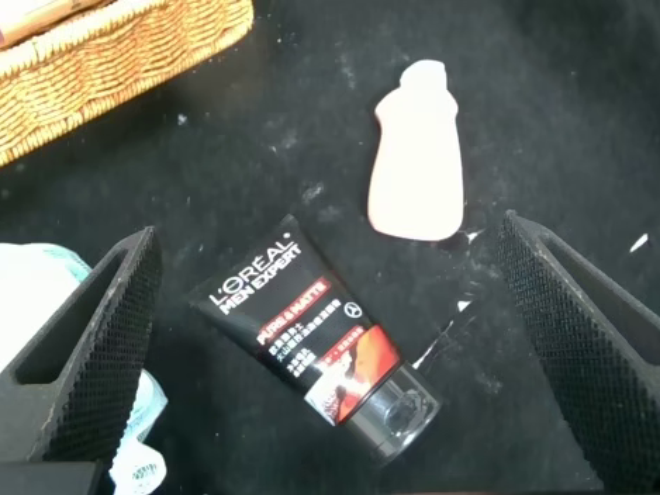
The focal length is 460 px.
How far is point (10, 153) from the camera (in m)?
0.237
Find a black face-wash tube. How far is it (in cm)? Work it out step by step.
Position in the image: (280, 304)
Opposite edges: (242, 260), (398, 455)
Apparent size = sqrt((398 - 242)**2 + (455 - 260)**2) = 250 px
True size ~ 12.2 cm
Depth = focal length * true size / apparent size = 460 * 12.2 / 250 = 22.4 cm
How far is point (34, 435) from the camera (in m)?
0.064
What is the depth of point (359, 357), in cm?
21.2
